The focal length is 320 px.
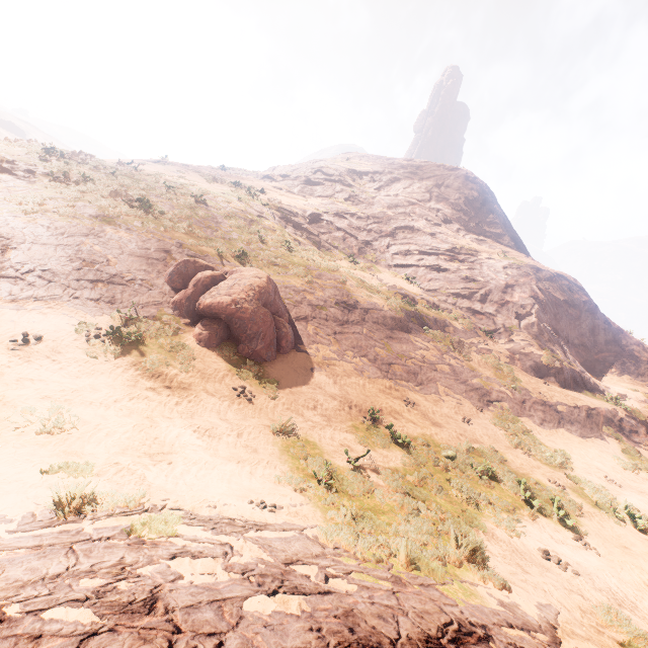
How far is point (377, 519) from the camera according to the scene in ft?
19.8

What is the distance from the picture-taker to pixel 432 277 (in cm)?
2556

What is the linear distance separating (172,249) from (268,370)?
7631 millimetres

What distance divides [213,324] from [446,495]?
30.1ft

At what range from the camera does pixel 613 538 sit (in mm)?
8945

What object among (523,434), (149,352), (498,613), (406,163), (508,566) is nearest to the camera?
(498,613)

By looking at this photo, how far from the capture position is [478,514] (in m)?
7.98

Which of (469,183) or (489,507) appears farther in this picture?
(469,183)

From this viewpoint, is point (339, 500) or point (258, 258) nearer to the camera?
point (339, 500)

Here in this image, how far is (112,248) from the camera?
13.2 meters

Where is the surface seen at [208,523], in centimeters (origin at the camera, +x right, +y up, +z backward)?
(-167, -289, -468)

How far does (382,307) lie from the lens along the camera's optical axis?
17.9m

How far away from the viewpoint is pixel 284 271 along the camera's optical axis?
17406mm

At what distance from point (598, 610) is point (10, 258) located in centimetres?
1800

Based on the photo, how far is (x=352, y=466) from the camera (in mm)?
8430

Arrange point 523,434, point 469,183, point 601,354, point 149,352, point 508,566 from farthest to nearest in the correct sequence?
1. point 469,183
2. point 601,354
3. point 523,434
4. point 149,352
5. point 508,566

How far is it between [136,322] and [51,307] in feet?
8.34

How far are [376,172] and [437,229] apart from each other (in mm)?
14403

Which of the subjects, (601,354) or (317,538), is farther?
(601,354)

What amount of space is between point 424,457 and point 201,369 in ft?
24.8

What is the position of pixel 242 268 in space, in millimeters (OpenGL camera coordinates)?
(-3433, 2324, -13648)

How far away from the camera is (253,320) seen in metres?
11.8

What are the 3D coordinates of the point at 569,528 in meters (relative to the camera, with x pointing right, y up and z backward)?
(6.64, -5.52, -8.77)
